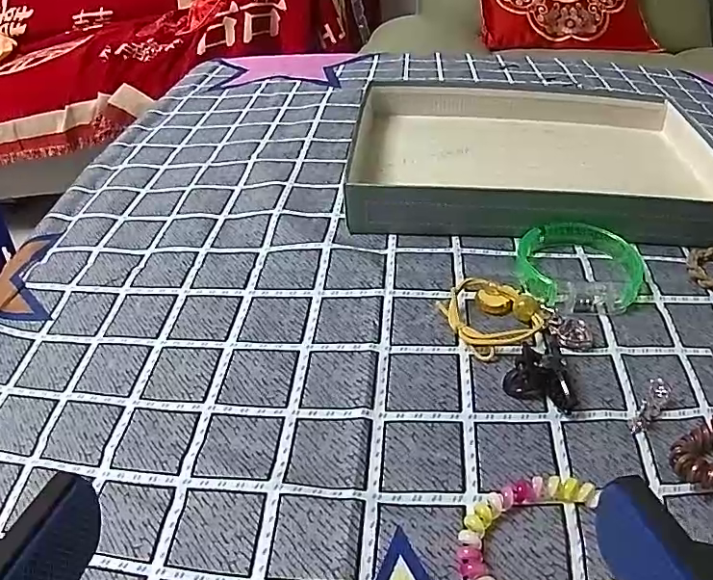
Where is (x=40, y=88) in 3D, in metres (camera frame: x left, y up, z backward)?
(0.727, 0.473, -1.181)

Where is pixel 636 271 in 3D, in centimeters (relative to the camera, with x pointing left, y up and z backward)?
(-16.3, 1.2, -31.9)

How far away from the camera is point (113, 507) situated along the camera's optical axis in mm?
220

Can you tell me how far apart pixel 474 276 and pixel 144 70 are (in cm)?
106.4

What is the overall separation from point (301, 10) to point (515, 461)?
1.015 m

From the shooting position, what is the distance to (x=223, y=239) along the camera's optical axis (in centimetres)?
37.9

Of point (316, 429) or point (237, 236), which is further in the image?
point (237, 236)

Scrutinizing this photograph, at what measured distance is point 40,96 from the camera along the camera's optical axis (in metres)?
1.180

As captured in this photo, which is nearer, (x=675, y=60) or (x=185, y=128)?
(x=185, y=128)

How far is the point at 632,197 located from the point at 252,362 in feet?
0.805

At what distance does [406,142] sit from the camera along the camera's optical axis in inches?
19.04

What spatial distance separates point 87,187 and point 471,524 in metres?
0.402

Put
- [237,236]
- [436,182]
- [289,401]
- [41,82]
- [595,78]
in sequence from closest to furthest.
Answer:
[289,401]
[237,236]
[436,182]
[595,78]
[41,82]

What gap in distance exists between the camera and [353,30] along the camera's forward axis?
1116mm

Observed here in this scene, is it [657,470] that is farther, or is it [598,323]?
[598,323]

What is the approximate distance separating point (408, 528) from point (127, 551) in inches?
4.33

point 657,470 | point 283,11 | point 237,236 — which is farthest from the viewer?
point 283,11

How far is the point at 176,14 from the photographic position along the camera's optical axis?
4.604 ft

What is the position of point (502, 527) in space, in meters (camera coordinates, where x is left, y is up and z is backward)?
(-0.056, -0.090, -0.209)

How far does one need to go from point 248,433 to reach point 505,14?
1.167 metres

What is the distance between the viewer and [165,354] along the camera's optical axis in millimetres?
296

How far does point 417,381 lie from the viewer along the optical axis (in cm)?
27.5

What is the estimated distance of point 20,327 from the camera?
0.314m
